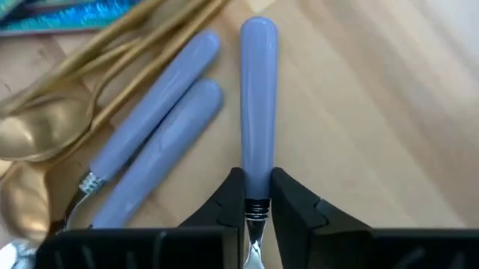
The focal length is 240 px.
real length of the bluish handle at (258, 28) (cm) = 8
